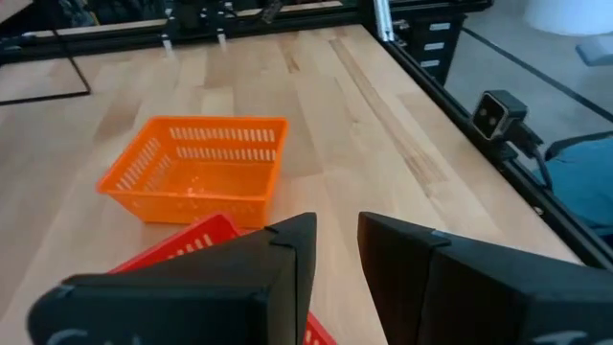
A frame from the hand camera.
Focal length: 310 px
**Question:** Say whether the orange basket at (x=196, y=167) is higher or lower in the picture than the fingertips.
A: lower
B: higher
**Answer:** B

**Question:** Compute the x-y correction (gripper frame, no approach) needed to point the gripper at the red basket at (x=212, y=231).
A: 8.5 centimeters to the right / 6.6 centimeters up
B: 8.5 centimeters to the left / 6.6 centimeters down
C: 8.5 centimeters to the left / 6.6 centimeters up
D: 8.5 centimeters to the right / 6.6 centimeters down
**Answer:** B

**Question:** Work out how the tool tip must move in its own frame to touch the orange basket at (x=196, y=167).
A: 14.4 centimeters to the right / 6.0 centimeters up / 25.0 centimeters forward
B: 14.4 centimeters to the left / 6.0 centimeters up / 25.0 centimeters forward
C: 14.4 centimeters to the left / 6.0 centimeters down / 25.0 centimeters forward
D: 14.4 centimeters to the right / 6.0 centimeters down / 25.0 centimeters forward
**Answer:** C

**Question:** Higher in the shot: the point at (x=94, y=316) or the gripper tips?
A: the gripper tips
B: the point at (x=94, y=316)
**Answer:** A

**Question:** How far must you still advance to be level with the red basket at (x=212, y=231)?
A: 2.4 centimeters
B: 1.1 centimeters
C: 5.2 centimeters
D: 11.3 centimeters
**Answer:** D

